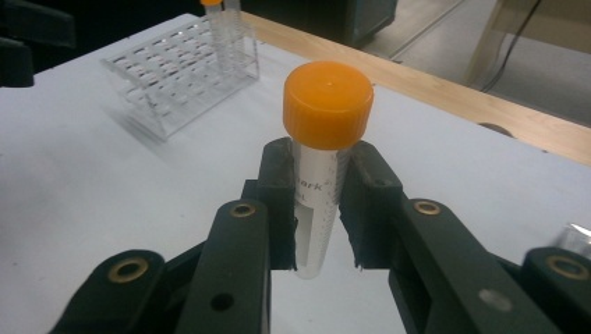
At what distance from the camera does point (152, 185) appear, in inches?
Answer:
Roughly 11.6 in.
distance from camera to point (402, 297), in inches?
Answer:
Looks like 3.0 in.
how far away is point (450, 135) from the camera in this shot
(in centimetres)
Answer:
About 32.9 cm from the camera.
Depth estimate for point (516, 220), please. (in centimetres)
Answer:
Point (516, 220) sits about 25.7 cm away.
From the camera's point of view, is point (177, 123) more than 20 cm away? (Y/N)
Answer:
Y
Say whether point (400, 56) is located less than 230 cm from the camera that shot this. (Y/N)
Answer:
Y
